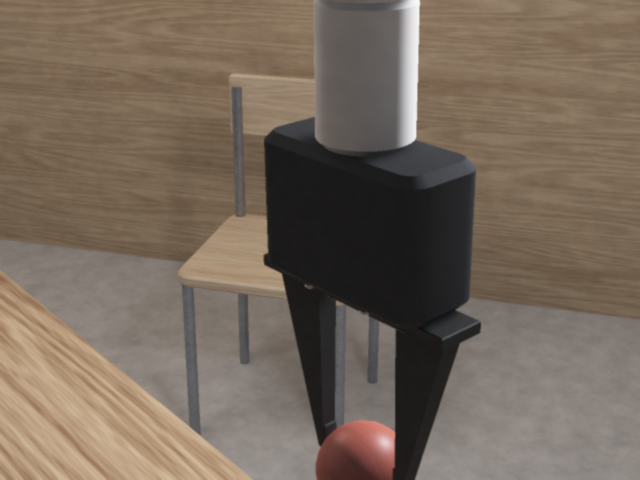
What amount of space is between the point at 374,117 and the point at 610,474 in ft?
7.55

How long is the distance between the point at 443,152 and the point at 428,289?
0.179ft

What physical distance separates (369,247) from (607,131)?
278.7 centimetres

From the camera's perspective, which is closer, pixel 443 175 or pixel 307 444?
pixel 443 175

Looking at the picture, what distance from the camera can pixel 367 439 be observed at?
465mm

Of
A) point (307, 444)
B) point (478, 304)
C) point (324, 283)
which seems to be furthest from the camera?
point (478, 304)

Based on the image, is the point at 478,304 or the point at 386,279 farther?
the point at 478,304

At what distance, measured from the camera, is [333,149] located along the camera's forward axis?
0.40 meters

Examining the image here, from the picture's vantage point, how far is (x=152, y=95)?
133.95 inches

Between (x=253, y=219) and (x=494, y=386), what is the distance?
817mm

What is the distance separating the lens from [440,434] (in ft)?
8.71

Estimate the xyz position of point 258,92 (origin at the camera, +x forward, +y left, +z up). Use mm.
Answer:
(2649, 158, 380)

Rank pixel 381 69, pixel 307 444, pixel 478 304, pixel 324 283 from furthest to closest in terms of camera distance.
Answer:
pixel 478 304
pixel 307 444
pixel 324 283
pixel 381 69

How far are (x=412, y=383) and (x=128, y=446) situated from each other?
72.0 cm

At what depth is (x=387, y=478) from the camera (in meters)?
0.46

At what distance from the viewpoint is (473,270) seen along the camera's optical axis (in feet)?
10.93

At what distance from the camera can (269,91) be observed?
263.9 centimetres

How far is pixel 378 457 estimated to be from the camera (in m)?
0.46

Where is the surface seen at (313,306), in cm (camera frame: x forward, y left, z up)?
(46.7, 0.3, -3.0)

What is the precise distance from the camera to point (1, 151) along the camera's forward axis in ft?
11.97

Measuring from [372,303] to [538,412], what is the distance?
244.8 centimetres

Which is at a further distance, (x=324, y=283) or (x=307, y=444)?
(x=307, y=444)

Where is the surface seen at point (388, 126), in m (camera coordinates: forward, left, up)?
(0.395, -0.026, 0.044)
